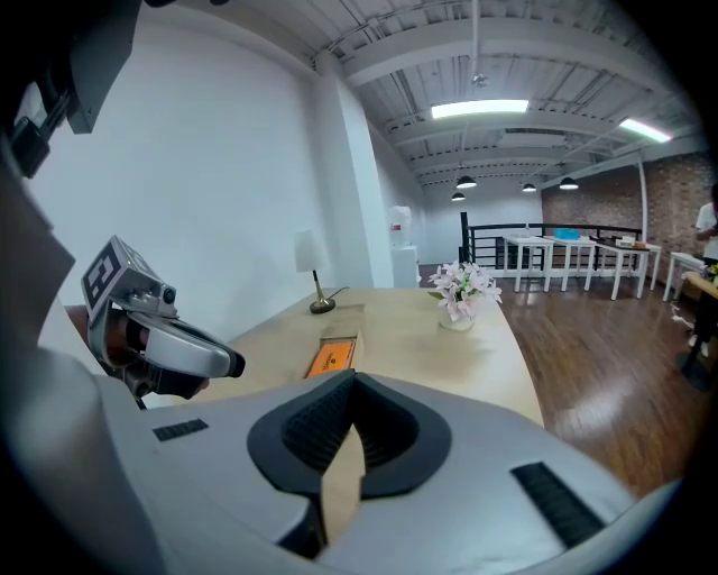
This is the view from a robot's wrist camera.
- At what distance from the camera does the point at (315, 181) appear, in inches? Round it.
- around 44 inches
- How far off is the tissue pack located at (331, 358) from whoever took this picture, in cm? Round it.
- around 34 centimeters
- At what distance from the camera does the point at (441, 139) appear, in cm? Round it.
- around 284 centimeters
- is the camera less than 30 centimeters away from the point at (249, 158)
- no
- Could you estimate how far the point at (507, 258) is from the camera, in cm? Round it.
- around 242 centimeters
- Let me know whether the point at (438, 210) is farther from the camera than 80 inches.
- yes
